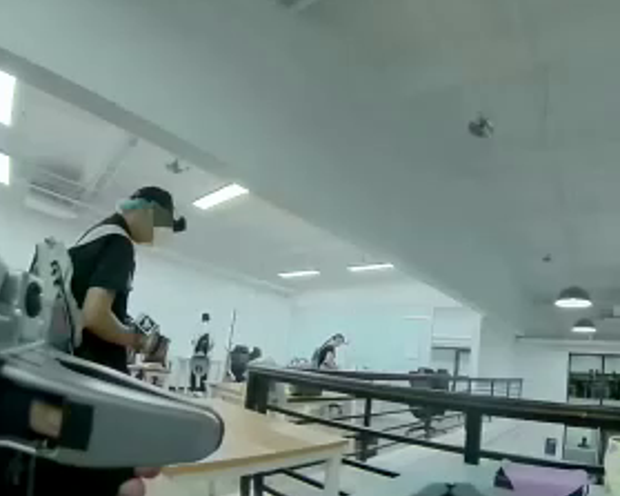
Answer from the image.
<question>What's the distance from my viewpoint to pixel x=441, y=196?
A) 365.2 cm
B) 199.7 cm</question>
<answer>A</answer>
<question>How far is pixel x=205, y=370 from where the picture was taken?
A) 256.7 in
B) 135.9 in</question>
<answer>A</answer>
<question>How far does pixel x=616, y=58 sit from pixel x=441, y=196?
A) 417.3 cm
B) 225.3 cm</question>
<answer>B</answer>
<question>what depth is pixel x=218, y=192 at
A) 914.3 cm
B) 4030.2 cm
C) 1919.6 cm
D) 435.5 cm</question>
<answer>D</answer>
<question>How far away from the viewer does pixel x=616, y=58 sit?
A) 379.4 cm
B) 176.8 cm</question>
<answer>B</answer>
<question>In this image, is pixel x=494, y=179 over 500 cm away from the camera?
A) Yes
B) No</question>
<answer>B</answer>
